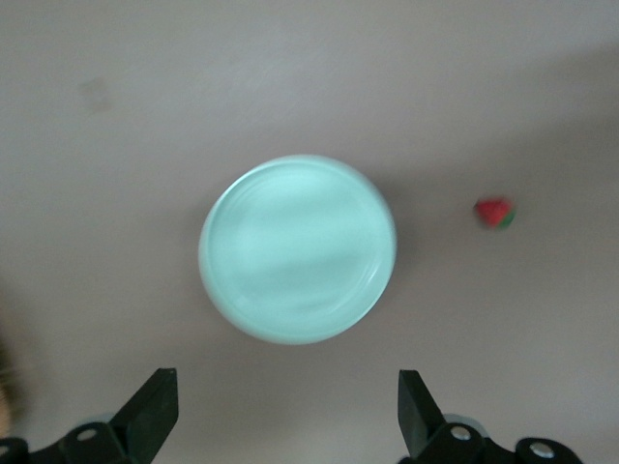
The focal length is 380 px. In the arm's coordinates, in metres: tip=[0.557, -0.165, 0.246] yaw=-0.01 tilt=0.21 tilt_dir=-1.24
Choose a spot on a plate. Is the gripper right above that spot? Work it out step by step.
Plate: pixel (297, 248)
Spot straight below the gripper: (285, 229)
Gap right in the image ≈ 0.012 m
Gap up in the image ≈ -0.023 m
Image right, in the arm's axes = (cos(yaw), sin(yaw)) = (cos(-0.01), sin(-0.01)) = (1.000, -0.010)
Image up, in the arm's axes = (-sin(yaw), cos(yaw)) = (0.010, 1.000)
Move = gap right * image right + gap up * image up = 0.012 * (1.000, -0.010) + (-0.023) * (0.010, 1.000) = (0.012, -0.023) m
Target = tip + move = (0.557, -0.165) + (0.012, -0.023) = (0.569, -0.188) m
Length of the move = sqrt(0.012^2 + (-0.023)^2) = 0.026 m
Lined up (within 0.02 m)? 0.026 >= 0.02, so no
